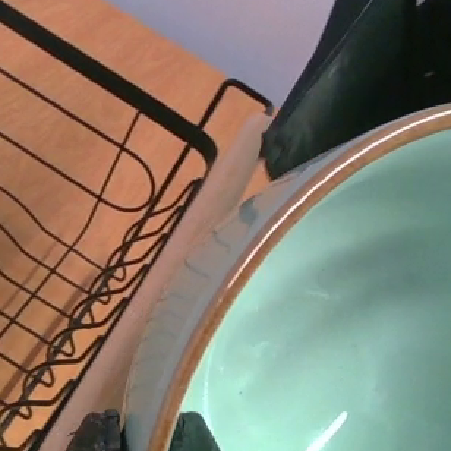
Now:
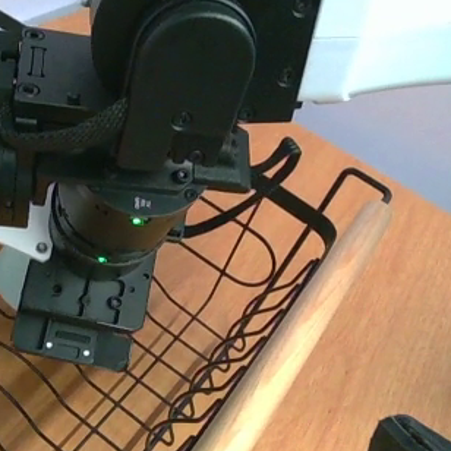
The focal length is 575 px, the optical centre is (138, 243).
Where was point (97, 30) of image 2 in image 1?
moved
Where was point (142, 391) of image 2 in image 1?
[18, 332]
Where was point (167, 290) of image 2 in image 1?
[40, 221]
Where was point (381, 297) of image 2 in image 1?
hidden
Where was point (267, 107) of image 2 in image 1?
moved
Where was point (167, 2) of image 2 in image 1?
moved
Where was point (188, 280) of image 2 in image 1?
[62, 208]
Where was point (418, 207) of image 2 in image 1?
hidden
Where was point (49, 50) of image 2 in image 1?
moved
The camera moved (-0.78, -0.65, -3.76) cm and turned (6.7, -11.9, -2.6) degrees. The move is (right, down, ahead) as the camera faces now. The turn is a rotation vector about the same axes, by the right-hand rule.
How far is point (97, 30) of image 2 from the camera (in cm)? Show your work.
In image 1: it moved, so can't triangulate
Estimated depth ≈ 16.2 cm
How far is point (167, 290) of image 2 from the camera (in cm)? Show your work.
In image 1: (40, 221)
Lens distortion: small
Without the rotation = (40, 221) rotated by (-6.7, 11.9, 2.6) degrees = (160, 287)
Disparity in x = 160 - 167 = -7 px, too small to triangulate
Estimated depth ≈ 51.4 cm
